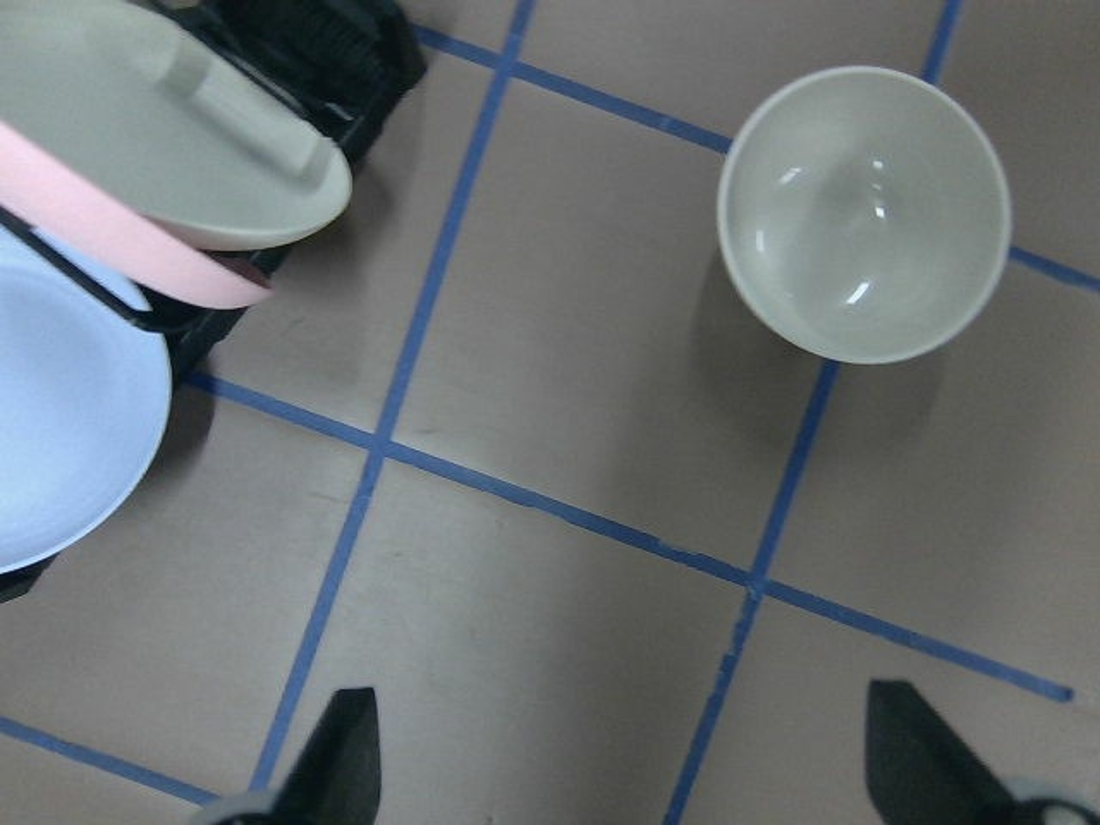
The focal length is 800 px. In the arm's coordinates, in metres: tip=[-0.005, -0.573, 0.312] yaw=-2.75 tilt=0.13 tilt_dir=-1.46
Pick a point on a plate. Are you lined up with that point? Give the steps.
Plate: pixel (86, 377)
Going straight down, the gripper lands at: (561, 517)
Gap right in the image ≈ -0.269 m
Gap up in the image ≈ 0.090 m
Image right, in the arm's axes = (cos(yaw), sin(yaw)) = (cos(-2.75), sin(-2.75)) = (-0.924, -0.382)
Image up, in the arm's axes = (-sin(yaw), cos(yaw)) = (0.382, -0.924)
Move = gap right × image right + gap up × image up = -0.269 × (-0.924, -0.382) + 0.090 × (0.382, -0.924) = (0.283, 0.020) m
Goal = tip + move = (-0.005, -0.573) + (0.283, 0.020) = (0.278, -0.553) m
Length of the move = √(0.283² + 0.020²) = 0.284 m
Lined up (within 0.02 m)? 0.284 ≥ 0.02, so no
